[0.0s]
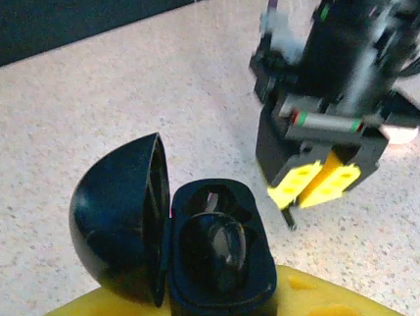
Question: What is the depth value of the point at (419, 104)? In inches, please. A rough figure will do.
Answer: 17

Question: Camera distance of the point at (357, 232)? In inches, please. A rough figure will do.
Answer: 12

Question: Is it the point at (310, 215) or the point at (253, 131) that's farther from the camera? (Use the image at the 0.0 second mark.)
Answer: point at (253, 131)

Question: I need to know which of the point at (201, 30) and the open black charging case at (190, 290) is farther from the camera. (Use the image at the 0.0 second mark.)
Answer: point at (201, 30)

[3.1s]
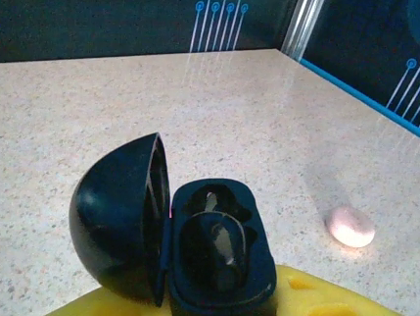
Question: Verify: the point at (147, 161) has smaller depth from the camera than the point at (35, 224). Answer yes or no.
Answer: yes

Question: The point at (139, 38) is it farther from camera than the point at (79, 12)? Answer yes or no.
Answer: yes

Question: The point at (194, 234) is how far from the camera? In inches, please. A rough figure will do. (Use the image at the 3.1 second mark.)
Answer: 3

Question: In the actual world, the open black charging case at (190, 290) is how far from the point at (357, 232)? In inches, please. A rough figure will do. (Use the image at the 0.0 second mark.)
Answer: 10

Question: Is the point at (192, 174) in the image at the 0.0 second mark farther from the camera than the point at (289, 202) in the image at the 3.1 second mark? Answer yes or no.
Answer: no

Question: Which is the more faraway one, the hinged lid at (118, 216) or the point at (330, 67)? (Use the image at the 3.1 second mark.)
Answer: point at (330, 67)

